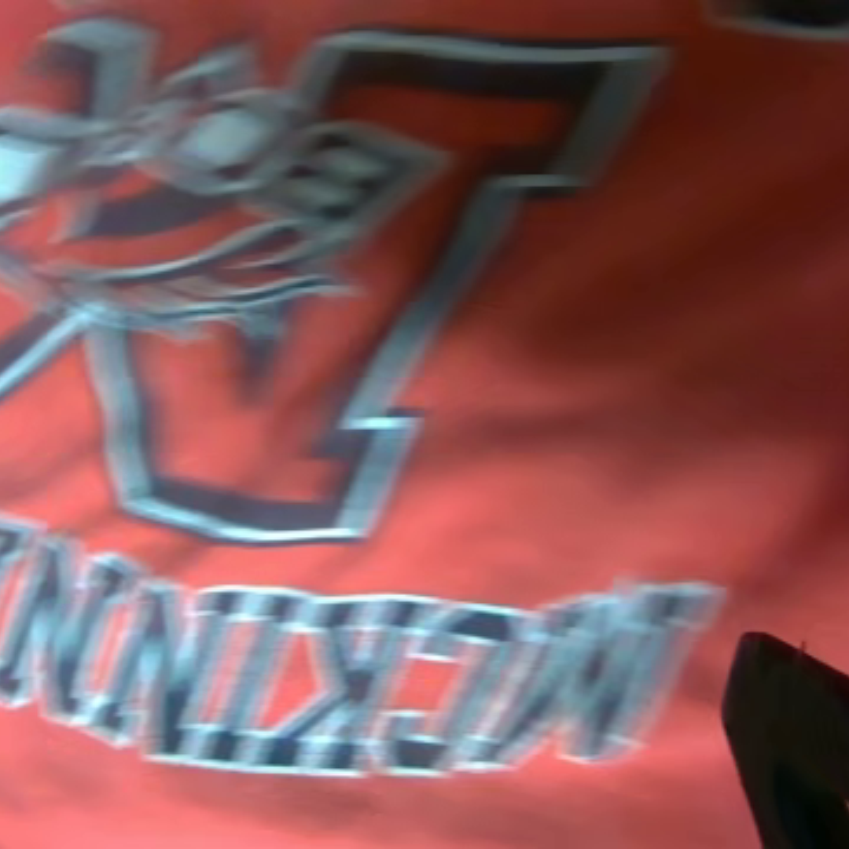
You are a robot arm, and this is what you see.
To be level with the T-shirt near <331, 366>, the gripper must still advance 7.2 cm.
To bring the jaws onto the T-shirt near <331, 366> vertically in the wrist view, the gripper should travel 1.7 cm up.
